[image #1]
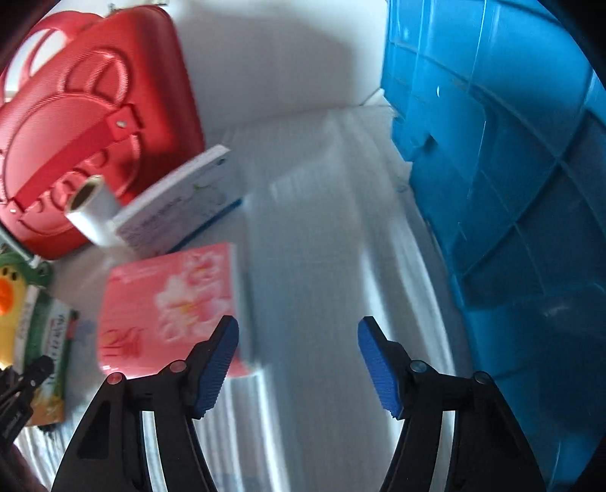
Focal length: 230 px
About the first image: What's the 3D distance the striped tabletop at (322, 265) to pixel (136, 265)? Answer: 15.1 centimeters.
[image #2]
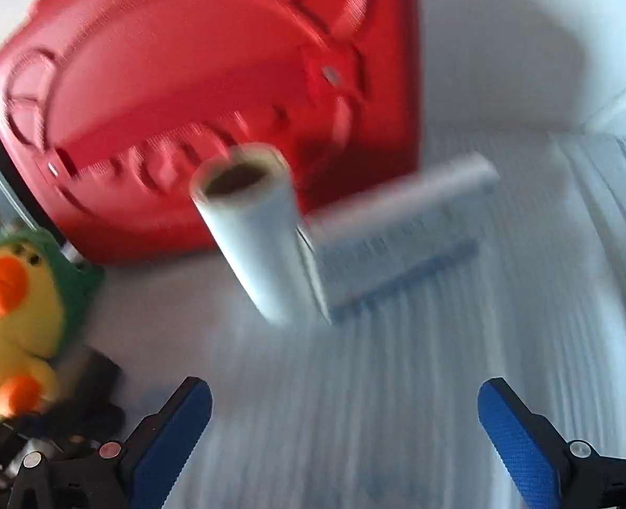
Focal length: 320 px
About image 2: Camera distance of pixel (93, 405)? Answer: 16.1 centimeters.
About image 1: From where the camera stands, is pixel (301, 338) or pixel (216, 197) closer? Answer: Pixel (301, 338).
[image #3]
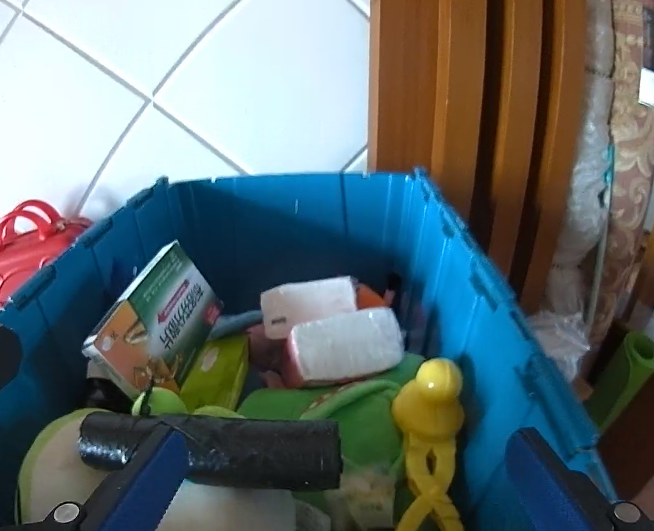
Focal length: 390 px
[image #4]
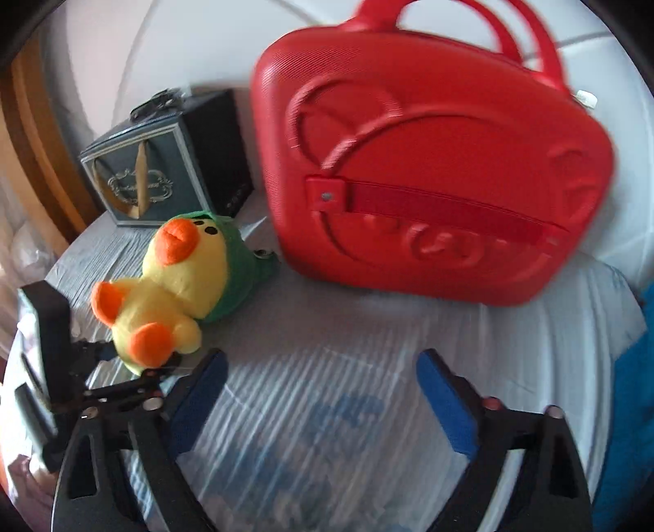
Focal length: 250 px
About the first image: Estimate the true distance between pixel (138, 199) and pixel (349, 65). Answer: 38.1 centimeters.
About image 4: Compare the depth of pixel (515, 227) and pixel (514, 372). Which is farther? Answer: Pixel (514, 372).
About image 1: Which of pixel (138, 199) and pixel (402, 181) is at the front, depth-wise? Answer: Pixel (138, 199).
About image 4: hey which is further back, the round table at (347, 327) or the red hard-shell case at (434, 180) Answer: The round table.
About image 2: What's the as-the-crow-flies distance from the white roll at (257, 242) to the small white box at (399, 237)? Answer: 7.0 centimeters.
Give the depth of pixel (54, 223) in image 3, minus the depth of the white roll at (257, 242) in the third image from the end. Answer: 45.7 centimeters.
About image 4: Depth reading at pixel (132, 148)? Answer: 21.3 centimeters.
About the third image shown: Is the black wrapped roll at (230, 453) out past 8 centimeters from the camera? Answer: Yes.
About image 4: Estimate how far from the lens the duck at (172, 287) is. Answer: 17.9 centimeters.
